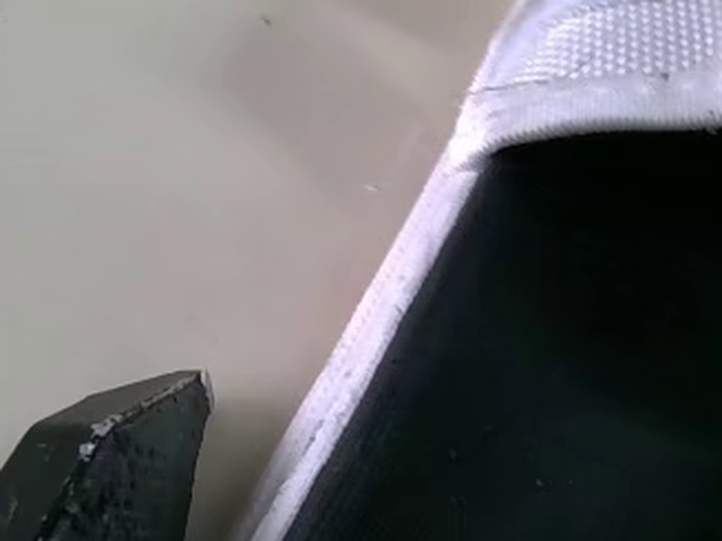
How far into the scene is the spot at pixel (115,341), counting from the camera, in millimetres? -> It's roughly 103mm from the lens.
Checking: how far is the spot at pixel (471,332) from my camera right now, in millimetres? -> Estimated at 106mm.
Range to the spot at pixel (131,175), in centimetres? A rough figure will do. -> I'd estimate 11cm.
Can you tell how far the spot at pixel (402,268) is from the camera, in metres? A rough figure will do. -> The spot at pixel (402,268) sits about 0.11m away.
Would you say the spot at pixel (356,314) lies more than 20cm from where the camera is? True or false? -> false
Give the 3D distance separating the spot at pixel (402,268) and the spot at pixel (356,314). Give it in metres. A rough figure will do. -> Straight line: 0.01m.
